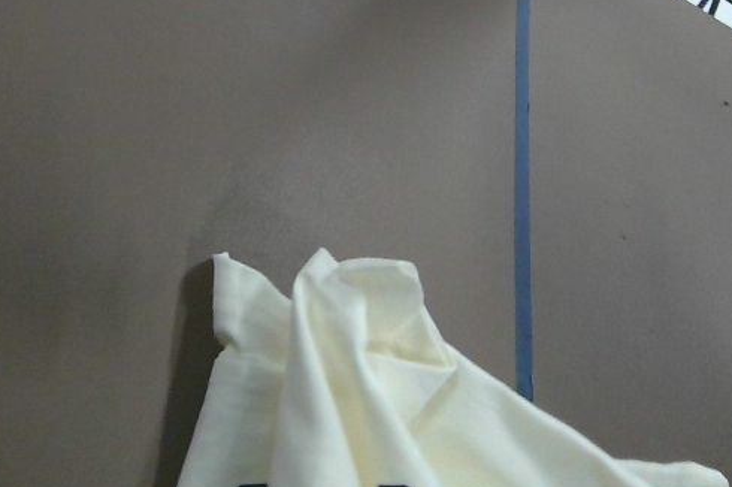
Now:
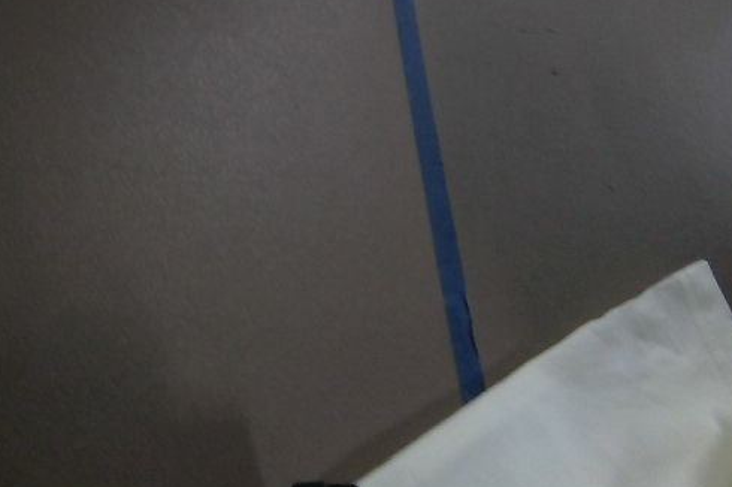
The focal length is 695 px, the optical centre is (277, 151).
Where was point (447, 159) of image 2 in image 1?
[535, 283]
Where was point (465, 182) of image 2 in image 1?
[545, 303]
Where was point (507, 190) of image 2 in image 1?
[574, 316]
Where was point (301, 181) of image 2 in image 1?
[434, 277]
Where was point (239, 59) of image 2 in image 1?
[407, 185]
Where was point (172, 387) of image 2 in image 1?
hidden
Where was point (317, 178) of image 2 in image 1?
[445, 277]
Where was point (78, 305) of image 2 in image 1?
hidden
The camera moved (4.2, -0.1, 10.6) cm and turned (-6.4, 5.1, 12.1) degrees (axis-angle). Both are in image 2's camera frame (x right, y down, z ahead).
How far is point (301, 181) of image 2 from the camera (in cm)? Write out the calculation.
Same point in image 1: (434, 277)
Lens distortion: small
With the camera's turn undone = (434, 277) rotated by (6.4, -5.1, -12.1) degrees = (383, 169)
Disparity in x = 383 - 301 = 82 px
Pixels from centre = 383 - 277 = 106 px
Depth = (focal length * move right - pixels from centre * move ahead) / disparity = (695 * 4.2 - 106 * 10.6) / 82 = (2919 - 1123.6) / 82 = 1795.4 / 82 = 21.9 cm
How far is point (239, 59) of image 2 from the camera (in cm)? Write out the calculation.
Same point in image 1: (407, 185)
Lens distortion: small
With the camera's turn undone = (407, 185) rotated by (6.4, -5.1, -12.1) degrees = (341, 87)
Disparity in x = 341 - 239 = 102 px
Pixels from centre = 341 - 277 = 64 px
Depth = (focal length * move right - pixels from centre * move ahead) / disparity = (695 * 4.2 - 64 * 10.6) / 102 = (2919 - 678.4) / 102 = 2240.6 / 102 = 22.0 cm
